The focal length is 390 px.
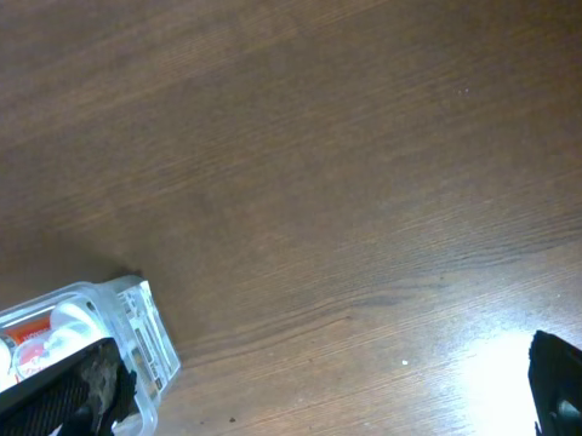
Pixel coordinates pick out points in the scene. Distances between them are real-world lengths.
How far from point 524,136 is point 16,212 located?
0.503 meters

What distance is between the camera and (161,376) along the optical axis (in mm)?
354

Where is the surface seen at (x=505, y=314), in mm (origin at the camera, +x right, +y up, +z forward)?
(209, -94, 372)

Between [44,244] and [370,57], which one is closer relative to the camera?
[370,57]

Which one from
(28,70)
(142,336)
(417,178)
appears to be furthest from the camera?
(28,70)

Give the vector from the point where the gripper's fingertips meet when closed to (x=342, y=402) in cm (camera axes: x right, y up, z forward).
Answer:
(4.7, -15.0, 29.5)

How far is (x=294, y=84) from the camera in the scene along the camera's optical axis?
1.233 ft

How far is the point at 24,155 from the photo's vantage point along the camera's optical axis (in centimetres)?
40.0

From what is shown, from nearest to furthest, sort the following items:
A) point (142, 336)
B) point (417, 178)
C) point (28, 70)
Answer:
point (142, 336)
point (417, 178)
point (28, 70)

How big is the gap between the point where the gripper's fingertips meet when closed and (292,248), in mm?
290

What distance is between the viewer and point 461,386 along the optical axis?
0.379 metres

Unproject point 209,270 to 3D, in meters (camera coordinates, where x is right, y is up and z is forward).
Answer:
(-0.080, -0.052, 0.393)

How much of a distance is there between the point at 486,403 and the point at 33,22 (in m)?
0.584

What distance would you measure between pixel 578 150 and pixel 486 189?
9.4cm

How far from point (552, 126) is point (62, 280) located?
502 mm

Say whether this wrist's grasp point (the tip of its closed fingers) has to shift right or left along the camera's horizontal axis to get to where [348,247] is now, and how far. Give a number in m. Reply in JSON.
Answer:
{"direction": "right", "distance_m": 0.052}

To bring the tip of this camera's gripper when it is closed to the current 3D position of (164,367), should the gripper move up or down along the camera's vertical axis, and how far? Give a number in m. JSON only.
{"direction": "down", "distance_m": 0.103}

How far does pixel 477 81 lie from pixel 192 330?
36.7 centimetres

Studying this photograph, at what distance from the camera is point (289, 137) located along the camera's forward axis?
1.243 feet

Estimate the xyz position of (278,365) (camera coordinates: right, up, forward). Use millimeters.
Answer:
(-12, -147, 393)

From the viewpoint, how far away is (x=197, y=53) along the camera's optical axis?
382 millimetres

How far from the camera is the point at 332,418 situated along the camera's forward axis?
391mm

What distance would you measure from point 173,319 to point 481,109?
36.3cm

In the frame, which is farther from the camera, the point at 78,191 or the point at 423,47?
the point at 78,191

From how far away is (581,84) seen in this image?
354mm

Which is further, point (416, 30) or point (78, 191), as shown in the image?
point (78, 191)

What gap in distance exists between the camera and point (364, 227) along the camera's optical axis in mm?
378
